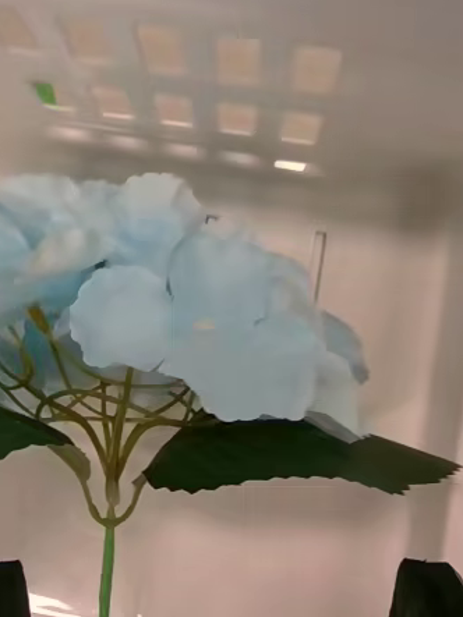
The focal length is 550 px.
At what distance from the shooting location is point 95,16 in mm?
168

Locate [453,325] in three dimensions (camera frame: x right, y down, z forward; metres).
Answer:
(0.089, 0.007, 0.222)

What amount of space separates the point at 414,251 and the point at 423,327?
0.03 meters

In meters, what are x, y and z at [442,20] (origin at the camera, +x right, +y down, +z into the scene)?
(0.058, -0.080, 0.152)

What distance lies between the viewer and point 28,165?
0.790ft

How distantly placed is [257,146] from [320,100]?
4.2 cm

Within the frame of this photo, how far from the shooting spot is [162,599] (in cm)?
23.0

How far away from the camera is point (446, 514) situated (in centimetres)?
20.5

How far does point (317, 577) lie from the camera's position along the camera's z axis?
0.759 ft

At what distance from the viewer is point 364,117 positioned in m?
0.21

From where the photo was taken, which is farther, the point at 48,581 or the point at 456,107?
the point at 48,581

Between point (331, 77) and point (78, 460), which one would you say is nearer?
point (331, 77)

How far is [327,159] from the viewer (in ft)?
0.77

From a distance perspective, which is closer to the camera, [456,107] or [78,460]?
[456,107]

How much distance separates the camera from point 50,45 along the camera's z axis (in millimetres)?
187

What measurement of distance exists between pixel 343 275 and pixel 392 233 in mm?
28

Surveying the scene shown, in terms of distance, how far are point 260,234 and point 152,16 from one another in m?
0.10

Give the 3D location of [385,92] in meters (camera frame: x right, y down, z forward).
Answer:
(0.053, -0.075, 0.189)

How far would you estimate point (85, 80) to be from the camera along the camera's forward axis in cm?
20.7

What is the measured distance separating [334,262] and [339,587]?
0.14 m

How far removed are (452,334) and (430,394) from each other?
26 millimetres
